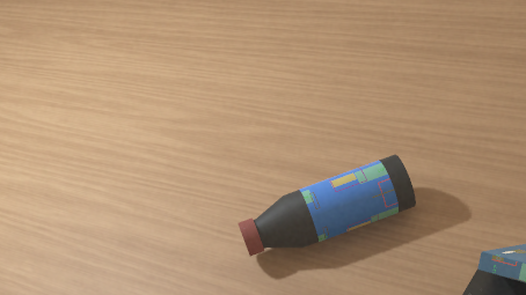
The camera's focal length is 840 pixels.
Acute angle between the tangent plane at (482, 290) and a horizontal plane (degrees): 0
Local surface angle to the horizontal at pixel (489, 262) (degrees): 49
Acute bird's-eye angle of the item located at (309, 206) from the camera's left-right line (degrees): 15
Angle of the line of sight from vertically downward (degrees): 53
